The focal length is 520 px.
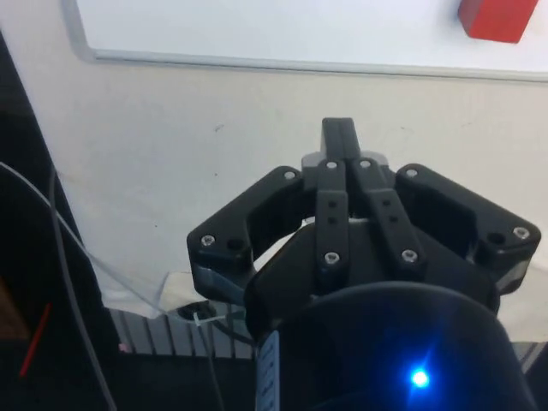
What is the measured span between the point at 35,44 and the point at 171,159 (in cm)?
20.1

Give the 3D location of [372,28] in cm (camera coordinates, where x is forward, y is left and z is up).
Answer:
(53.0, -9.8, 18.8)

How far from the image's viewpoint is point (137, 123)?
2.096 feet

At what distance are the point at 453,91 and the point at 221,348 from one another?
0.677 metres

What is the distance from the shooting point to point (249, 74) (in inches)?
22.90

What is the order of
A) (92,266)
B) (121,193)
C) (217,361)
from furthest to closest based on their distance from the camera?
(217,361), (92,266), (121,193)

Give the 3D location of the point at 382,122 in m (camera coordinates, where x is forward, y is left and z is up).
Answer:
(0.621, -0.127, 0.110)

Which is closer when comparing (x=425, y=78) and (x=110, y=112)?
(x=425, y=78)

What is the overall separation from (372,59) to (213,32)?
17.0 cm

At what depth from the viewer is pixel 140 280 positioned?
0.872 m

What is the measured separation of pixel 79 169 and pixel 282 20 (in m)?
0.347

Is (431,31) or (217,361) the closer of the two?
(431,31)

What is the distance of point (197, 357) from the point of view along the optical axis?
105.7 cm

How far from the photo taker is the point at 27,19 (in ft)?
1.793

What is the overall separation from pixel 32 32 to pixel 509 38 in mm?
477

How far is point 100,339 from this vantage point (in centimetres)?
103.5

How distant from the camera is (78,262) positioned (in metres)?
0.865

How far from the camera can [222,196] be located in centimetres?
72.5

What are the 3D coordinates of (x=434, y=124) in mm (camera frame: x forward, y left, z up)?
(618, -188, 106)

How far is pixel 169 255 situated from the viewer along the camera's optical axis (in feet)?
2.706

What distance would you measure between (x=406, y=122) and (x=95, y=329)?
72.2 centimetres

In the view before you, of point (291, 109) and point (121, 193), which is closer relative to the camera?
point (291, 109)

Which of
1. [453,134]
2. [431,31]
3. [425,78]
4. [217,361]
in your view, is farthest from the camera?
[217,361]
